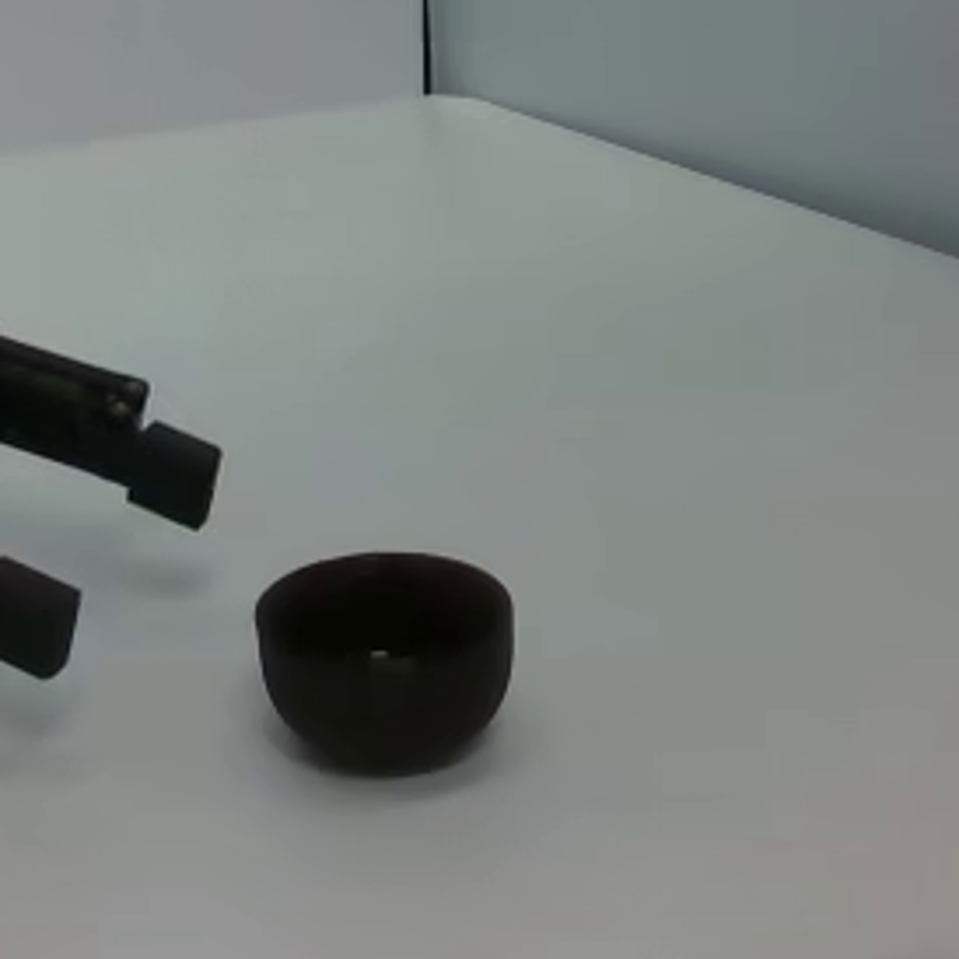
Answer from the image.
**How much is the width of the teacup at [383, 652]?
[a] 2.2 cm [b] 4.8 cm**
b

